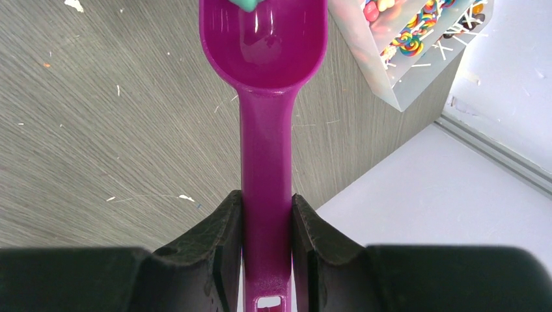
* **front-most of the glossy magenta plastic scoop at pixel 263,39, point 194,93:** The glossy magenta plastic scoop at pixel 263,39
* **Euclidean distance the glossy magenta plastic scoop at pixel 263,39 to point 123,84:** 5.9 inches
* **front-most of point 282,130, point 468,78:** Point 282,130
* **distant one of point 379,43, point 388,116:** Point 388,116
* **point 123,84 depth:** 9.0 inches
